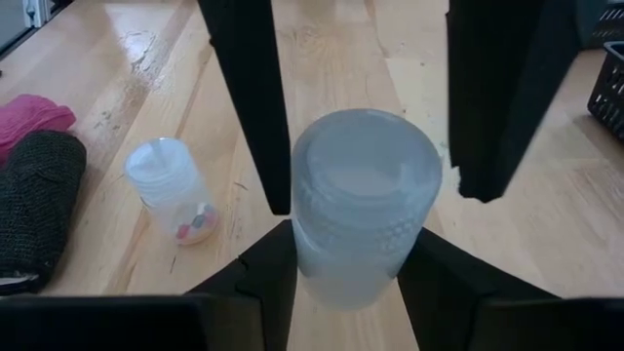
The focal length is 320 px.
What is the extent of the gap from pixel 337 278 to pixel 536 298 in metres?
0.044

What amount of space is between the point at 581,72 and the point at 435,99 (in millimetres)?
162

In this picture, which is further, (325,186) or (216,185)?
(216,185)

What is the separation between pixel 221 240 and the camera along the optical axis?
19.5cm

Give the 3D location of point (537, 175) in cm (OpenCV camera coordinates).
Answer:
(16.2, -0.2, 22.6)

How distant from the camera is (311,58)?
0.337 meters

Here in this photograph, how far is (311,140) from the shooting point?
0.071 m

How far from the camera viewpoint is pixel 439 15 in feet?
1.329

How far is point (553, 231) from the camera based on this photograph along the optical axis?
7.73 inches

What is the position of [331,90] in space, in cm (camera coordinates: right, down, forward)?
(1.7, -8.3, 29.9)

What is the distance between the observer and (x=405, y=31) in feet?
1.231

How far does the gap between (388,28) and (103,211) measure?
0.353 m

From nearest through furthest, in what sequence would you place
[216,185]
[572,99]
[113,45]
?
1. [216,185]
2. [572,99]
3. [113,45]

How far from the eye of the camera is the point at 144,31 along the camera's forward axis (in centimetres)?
38.7

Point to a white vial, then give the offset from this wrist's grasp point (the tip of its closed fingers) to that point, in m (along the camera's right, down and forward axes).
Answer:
(363, 199), offset (-0.001, -0.014, -0.045)

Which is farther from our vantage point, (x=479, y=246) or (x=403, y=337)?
(x=479, y=246)

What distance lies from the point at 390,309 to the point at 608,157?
21.3cm

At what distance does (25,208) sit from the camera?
0.173 meters
